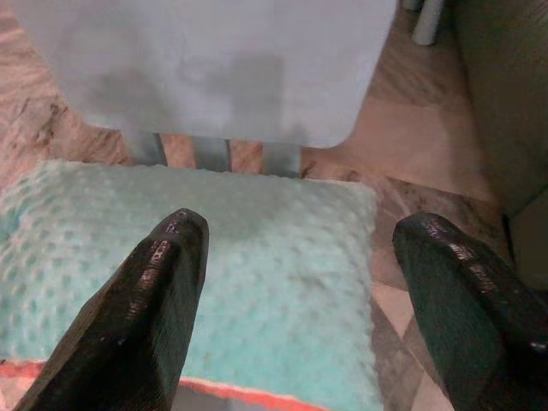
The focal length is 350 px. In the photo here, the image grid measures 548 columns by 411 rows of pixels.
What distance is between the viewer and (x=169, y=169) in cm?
39.9

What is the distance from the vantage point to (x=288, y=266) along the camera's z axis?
12.58 inches

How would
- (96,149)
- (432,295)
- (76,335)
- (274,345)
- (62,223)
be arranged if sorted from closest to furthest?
(76,335) → (432,295) → (274,345) → (62,223) → (96,149)

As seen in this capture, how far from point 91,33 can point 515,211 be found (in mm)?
851

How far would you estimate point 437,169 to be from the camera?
965 mm

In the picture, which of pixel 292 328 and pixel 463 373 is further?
pixel 292 328

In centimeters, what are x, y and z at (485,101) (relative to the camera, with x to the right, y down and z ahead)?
(52.2, -24.5, 85.7)

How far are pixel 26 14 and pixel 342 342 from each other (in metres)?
0.422

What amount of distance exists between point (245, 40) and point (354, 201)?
0.195 metres

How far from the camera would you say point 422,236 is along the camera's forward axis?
88mm

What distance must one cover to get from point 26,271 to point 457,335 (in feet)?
1.253

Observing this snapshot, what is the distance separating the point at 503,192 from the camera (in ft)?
2.614

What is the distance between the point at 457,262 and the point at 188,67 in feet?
1.123

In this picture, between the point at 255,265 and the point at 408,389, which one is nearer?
the point at 255,265

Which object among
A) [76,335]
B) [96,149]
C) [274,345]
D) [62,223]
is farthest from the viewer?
[96,149]

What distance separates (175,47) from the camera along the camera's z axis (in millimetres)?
341

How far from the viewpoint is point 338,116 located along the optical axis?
370 millimetres

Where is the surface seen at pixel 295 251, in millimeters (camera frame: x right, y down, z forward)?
(21, 47, 328)

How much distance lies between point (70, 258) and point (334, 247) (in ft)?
0.831

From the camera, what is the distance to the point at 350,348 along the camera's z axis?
29.9cm

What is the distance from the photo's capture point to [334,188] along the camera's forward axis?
15.12 inches

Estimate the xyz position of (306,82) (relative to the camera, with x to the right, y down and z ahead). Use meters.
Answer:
(0.034, -0.118, 0.348)

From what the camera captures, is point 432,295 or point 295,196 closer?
point 432,295
